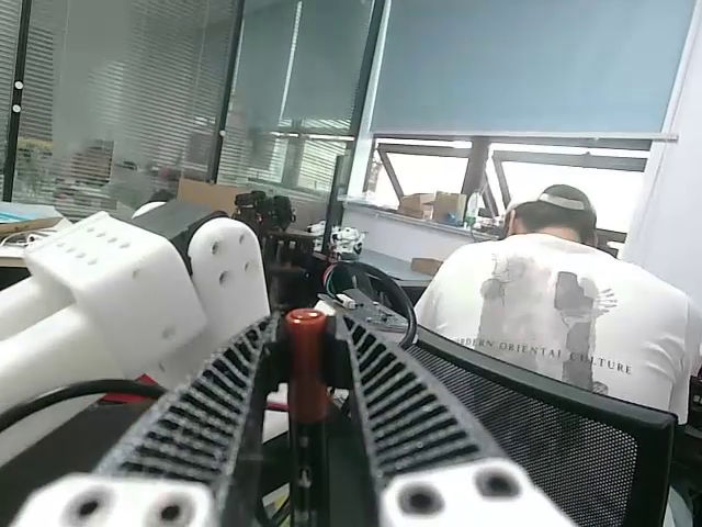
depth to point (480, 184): 9 feet.
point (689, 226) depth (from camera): 6 feet.
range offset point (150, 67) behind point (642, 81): 2 feet.
